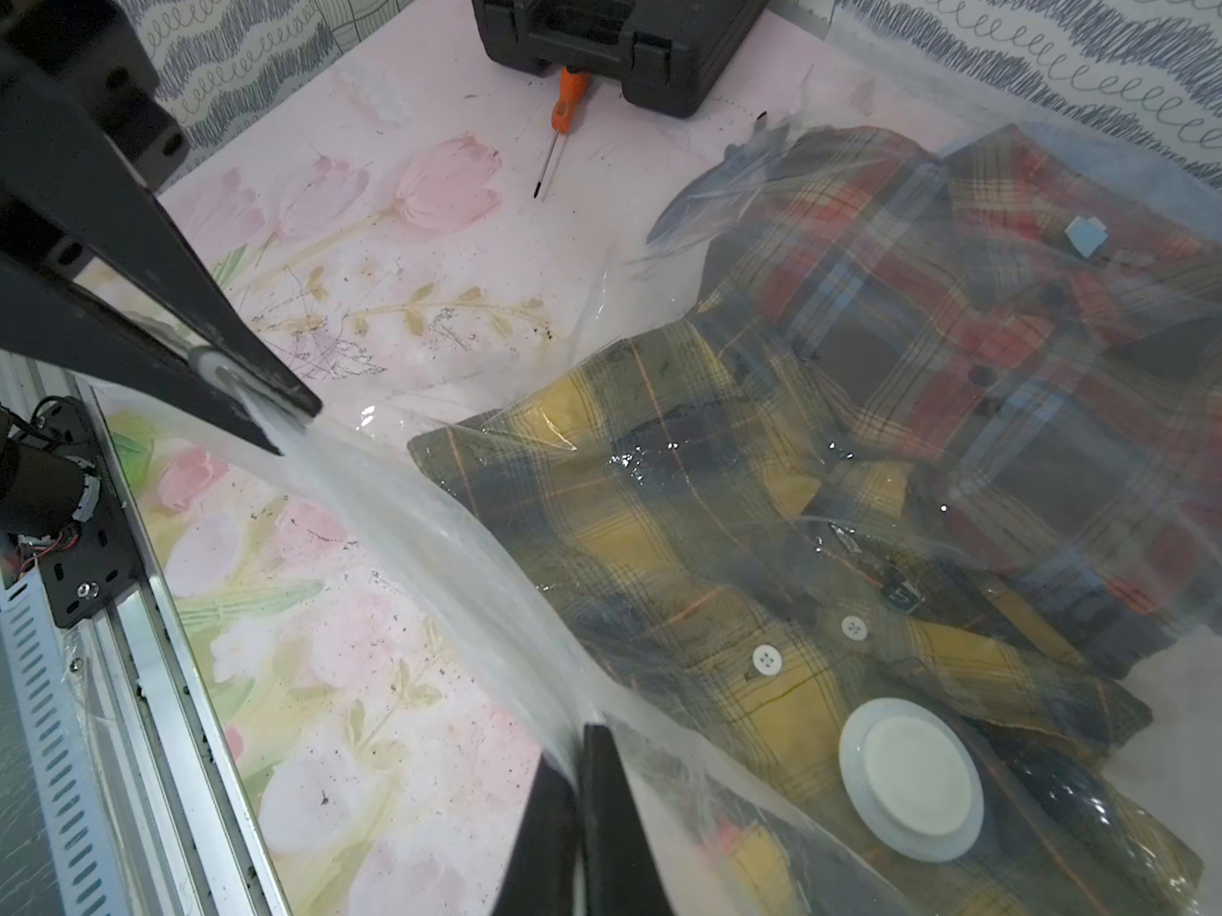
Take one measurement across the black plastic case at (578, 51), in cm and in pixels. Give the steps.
Actual size ≈ 23.2 cm
Edge pixels: (486, 51), (733, 51)
Size in pixels = 733 - 486 = 247 px
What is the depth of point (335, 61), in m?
0.603
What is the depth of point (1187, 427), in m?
0.275
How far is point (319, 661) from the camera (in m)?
0.376
